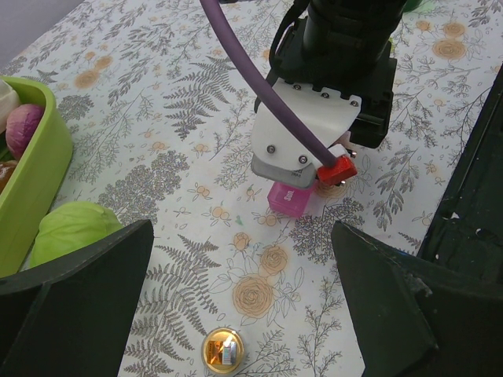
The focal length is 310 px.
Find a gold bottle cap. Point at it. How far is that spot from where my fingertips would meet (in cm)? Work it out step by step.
Where the fingertips would meet: at (242, 228), depth ≈ 14.9 cm
Gold bottle cap: at (222, 345), depth ≈ 26.9 cm
Forward = object depth − fingertip depth = 26.9 − 14.9 = 12.0 cm
Right of the fingertips ≈ -1.8 cm
Down from the fingertips ≈ 11.8 cm
Total distance = √(forward² + right² + down²) = √(12.0² + (-1.8)² + 11.8²) = 16.9 cm
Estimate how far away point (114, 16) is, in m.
0.557
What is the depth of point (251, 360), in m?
0.273
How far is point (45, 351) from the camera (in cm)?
7.1
